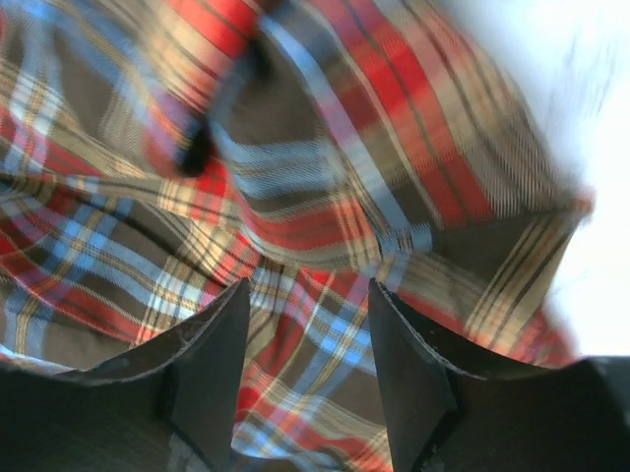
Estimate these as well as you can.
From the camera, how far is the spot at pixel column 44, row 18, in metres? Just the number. 0.154
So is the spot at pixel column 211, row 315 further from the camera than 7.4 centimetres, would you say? Yep
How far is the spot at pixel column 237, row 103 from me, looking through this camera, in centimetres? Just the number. 13.0
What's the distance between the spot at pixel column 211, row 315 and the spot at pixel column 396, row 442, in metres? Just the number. 0.059
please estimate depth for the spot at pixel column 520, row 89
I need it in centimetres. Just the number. 16.1
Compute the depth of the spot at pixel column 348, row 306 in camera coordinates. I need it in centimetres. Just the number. 19.9
